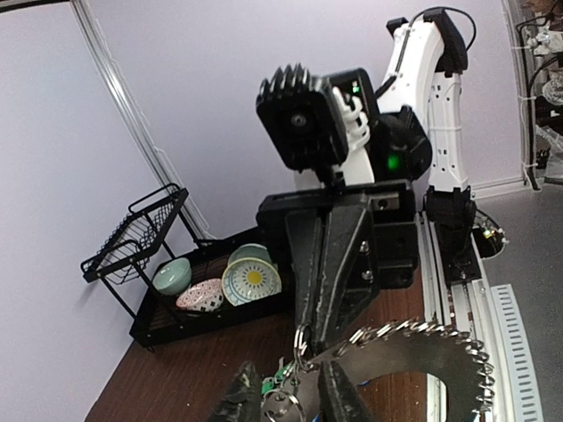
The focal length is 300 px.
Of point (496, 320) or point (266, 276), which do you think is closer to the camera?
point (496, 320)

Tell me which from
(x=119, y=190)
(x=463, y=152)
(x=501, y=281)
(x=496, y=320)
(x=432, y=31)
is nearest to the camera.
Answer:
(x=432, y=31)

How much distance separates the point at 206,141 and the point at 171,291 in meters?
0.423

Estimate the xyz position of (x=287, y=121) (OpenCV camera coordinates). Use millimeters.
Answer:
(3, -42, 137)

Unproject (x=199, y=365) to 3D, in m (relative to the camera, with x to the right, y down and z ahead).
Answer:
(-0.169, 0.313, 0.538)

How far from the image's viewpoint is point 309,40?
1.971 feet

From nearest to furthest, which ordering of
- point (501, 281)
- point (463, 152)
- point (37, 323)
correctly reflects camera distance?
point (501, 281) < point (37, 323) < point (463, 152)

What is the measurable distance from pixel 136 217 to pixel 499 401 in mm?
860

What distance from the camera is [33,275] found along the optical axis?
49.4 centimetres

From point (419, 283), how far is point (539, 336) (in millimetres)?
245

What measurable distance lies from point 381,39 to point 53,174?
821 mm

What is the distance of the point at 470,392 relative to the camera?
111mm

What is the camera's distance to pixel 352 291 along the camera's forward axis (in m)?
0.172

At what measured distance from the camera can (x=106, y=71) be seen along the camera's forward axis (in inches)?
29.16

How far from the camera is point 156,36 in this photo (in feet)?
2.208

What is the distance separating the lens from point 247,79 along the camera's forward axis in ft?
2.262

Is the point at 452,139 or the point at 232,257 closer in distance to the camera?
the point at 452,139

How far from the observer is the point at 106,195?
722mm

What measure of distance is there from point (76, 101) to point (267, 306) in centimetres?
73.9

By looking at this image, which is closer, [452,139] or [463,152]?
[452,139]

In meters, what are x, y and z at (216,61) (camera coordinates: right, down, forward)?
(-0.164, -0.376, 0.682)

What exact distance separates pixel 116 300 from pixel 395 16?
0.948 meters

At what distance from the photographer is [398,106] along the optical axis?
29.4 centimetres
